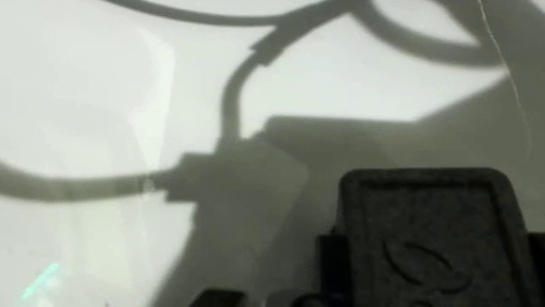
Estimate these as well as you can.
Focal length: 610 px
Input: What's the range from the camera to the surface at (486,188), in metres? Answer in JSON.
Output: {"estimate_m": 0.164}
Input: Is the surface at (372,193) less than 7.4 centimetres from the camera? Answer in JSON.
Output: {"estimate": false}
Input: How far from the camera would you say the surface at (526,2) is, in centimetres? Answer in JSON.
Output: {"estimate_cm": 43.8}
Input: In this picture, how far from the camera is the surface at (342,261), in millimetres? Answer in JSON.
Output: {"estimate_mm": 144}
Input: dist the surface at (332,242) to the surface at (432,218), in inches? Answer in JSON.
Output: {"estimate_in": 1.1}
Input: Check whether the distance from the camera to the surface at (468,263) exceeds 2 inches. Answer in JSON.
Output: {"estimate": true}
